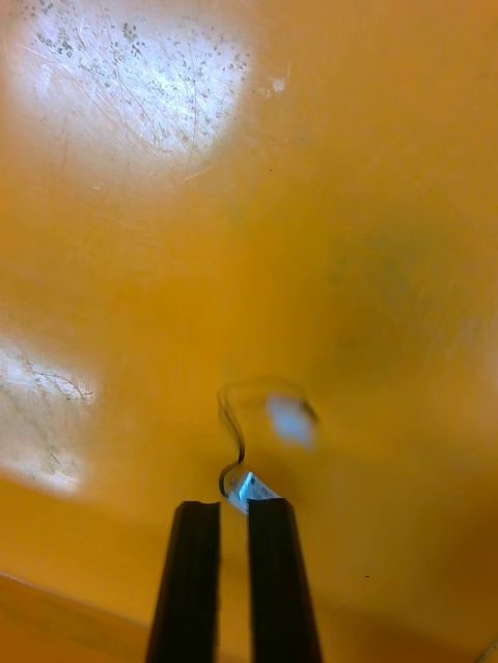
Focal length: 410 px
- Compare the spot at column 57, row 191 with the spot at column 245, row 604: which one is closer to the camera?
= spot at column 57, row 191
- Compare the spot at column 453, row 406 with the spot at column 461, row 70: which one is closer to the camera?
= spot at column 461, row 70
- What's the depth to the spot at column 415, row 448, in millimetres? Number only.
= 144
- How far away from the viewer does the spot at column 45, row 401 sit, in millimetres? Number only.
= 146
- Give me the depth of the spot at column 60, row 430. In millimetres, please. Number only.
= 150
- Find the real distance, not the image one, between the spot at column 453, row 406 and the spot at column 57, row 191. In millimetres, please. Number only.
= 147
